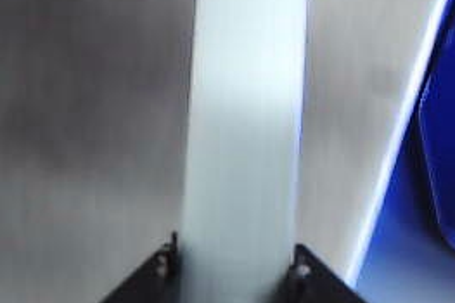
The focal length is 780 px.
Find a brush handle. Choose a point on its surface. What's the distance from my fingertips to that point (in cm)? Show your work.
Where the fingertips would meet: pixel (239, 302), depth ≈ 12.3 cm
Brush handle: pixel (253, 44), depth ≈ 11.6 cm
Forward = object depth − fingertip depth = 11.6 − 12.3 = -0.7 cm
Right of the fingertips ≈ 0.2 cm
Down from the fingertips ≈ -4.0 cm
Total distance = √(forward² + right² + down²) = √((-0.7)² + 0.2² + (-4.0)²) = 4.1 cm
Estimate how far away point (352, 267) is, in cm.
24.0
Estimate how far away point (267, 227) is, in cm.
11.7
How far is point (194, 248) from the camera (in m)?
0.12
